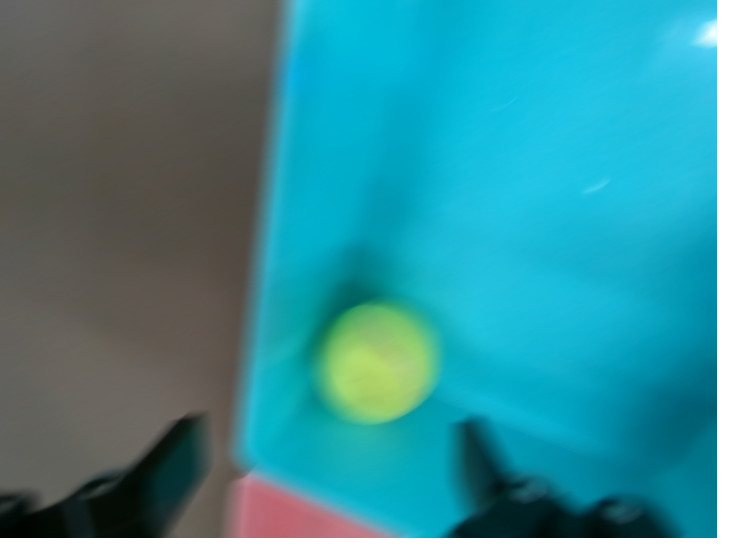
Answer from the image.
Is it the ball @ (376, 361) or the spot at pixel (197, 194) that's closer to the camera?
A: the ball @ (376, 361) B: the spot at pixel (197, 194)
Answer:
A
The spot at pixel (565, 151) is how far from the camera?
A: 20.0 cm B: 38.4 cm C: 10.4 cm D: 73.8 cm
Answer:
A
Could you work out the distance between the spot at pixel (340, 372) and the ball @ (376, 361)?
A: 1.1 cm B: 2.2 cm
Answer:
B
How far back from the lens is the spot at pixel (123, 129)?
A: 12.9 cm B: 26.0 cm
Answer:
B
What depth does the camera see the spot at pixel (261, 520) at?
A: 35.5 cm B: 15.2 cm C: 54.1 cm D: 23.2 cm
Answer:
D
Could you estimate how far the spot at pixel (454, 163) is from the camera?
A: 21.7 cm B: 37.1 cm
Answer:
A
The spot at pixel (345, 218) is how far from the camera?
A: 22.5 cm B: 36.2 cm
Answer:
A
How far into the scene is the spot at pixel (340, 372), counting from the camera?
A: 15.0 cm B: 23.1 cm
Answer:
B
